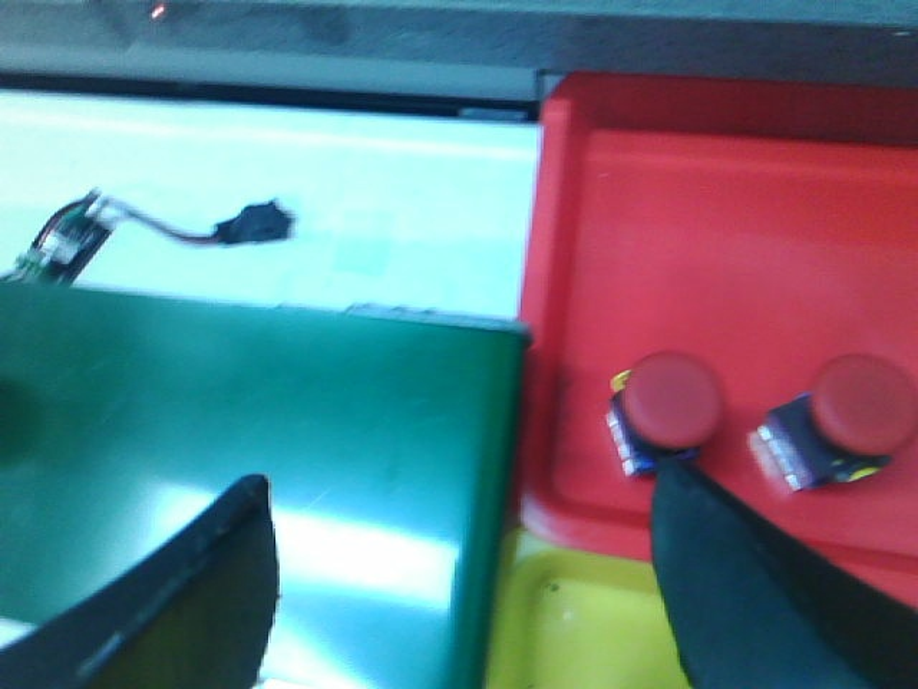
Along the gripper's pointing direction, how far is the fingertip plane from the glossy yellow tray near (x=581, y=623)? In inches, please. 5.9 in.
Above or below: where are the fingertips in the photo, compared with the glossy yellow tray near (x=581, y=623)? Above.
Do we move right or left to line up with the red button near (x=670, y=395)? Right.
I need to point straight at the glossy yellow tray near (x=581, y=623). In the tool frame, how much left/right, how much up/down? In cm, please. 5.2 cm right; 16.0 cm down.
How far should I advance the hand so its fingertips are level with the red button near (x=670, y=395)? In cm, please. 14.4 cm.
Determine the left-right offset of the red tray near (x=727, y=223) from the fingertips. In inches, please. 5.4 in right.
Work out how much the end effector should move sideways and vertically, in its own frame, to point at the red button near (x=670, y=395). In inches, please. 3.0 in right; 1.8 in down.
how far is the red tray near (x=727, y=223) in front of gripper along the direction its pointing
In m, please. 0.271 m.
